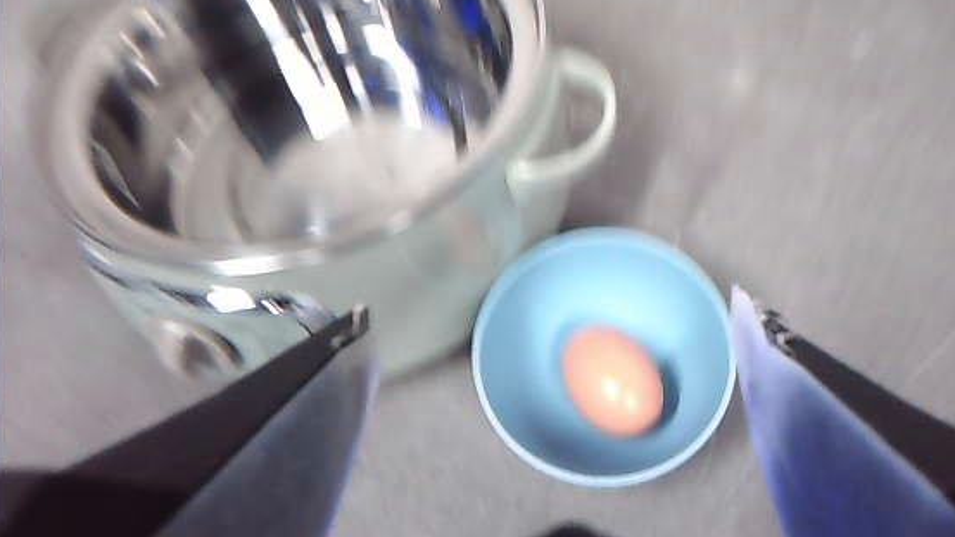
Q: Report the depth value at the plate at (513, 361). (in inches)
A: ~14.9in.
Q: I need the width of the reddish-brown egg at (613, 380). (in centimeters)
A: ~5.7cm.
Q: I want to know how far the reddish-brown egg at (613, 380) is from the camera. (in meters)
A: ~0.363m.
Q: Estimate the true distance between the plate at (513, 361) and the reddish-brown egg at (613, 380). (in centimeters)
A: ~5.1cm.
